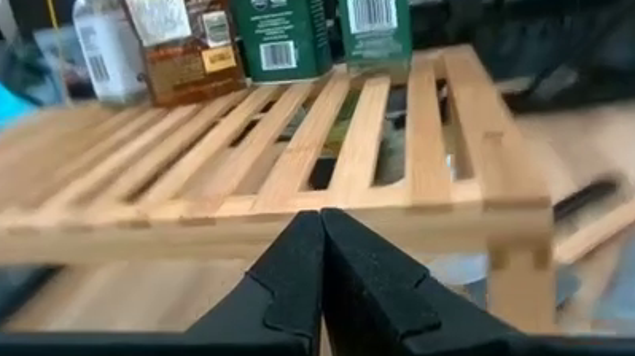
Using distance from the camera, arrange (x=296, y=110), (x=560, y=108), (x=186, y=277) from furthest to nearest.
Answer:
(x=560, y=108) → (x=186, y=277) → (x=296, y=110)

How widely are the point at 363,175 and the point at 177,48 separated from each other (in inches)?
8.62

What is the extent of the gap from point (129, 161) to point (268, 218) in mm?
126

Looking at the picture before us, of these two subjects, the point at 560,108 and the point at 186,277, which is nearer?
the point at 186,277

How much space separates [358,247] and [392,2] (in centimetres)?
26.9

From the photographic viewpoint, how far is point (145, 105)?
0.395 meters

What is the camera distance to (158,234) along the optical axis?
0.195m

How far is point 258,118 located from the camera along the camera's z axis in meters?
0.314

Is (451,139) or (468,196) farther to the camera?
(451,139)

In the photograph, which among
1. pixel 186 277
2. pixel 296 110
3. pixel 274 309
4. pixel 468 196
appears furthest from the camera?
pixel 186 277

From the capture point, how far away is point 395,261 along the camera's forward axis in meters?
0.082

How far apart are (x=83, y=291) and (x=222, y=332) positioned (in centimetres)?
49.1

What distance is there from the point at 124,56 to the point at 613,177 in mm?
448

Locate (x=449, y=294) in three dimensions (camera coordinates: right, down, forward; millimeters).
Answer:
(17, 15, 71)

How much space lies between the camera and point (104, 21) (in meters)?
0.372

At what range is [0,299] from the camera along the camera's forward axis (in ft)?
1.557

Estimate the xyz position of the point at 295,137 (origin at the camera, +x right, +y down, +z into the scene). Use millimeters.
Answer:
(-12, -20, 255)

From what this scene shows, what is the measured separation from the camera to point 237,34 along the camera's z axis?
38.0 centimetres

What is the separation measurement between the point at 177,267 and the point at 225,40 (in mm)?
240

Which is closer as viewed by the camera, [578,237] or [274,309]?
[274,309]

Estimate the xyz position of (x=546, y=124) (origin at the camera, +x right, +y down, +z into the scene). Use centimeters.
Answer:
(27.7, -6.6, 65.5)

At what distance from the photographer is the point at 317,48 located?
1.192ft

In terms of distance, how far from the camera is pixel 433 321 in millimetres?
64
